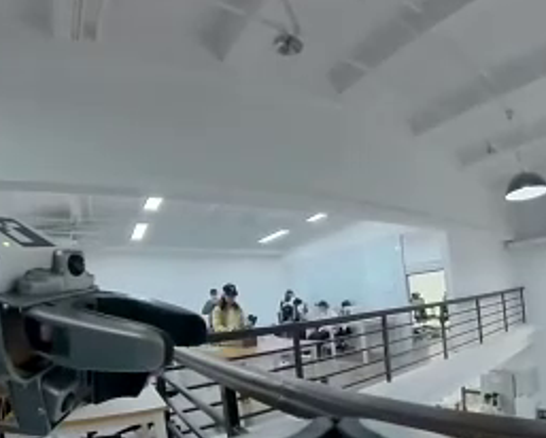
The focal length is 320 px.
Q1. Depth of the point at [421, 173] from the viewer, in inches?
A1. roughly 170.5 inches

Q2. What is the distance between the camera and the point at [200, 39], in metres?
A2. roughly 2.898 metres

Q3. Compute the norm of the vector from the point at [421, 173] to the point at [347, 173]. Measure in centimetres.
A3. roughly 148.9 centimetres

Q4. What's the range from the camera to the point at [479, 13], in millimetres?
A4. roughly 2365 millimetres

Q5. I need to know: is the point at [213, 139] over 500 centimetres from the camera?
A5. no

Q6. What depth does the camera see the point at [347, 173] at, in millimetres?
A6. roughly 3612 millimetres

